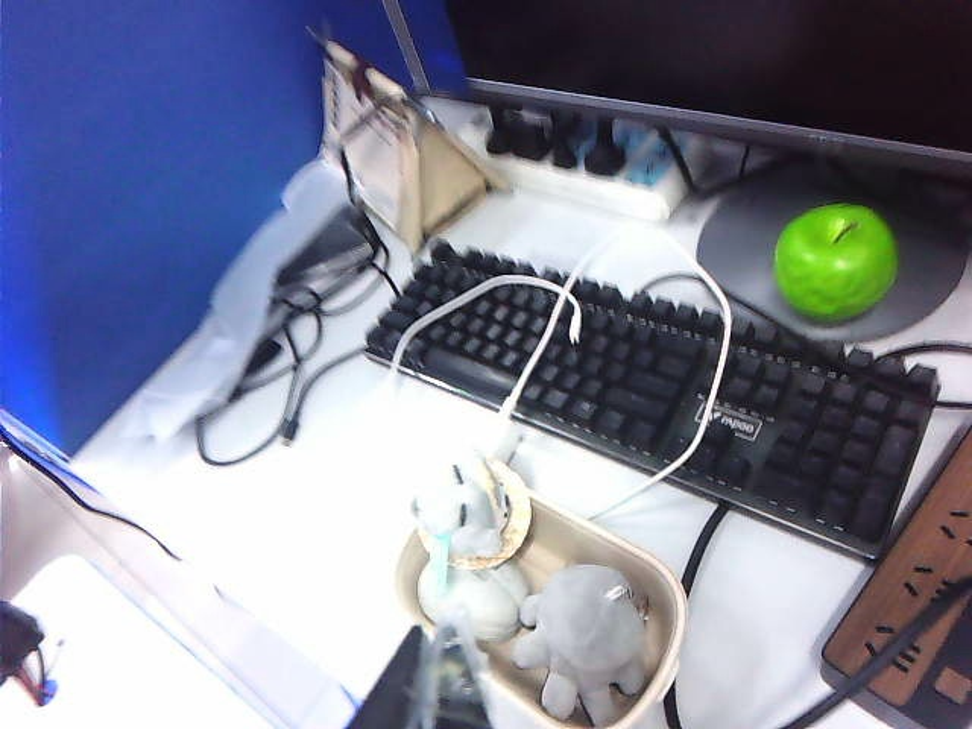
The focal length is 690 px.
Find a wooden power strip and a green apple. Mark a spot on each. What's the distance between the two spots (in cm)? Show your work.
Wooden power strip: at (922, 690), depth ≈ 34.6 cm
Green apple: at (836, 261), depth ≈ 46.8 cm
Offset in the image plane ≈ 23.3 cm
Depth offset = 46.8 - 34.6 = 12.2 cm
Distance = sqrt(offset in the image plane^2 + depth offset^2) = sqrt(23.3^2 + 12.2^2) = 26.3 cm
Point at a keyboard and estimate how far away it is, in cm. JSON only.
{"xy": [817, 426], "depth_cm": 45.0}
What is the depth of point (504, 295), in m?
0.594
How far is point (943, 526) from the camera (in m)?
0.394
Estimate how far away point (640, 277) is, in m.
0.615
